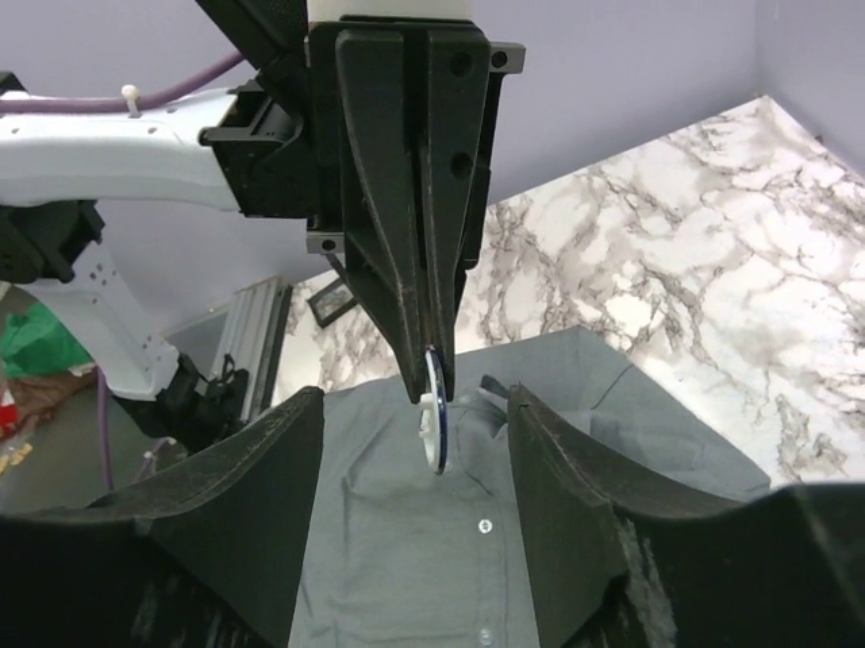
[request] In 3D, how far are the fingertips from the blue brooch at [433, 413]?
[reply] 2.9 centimetres
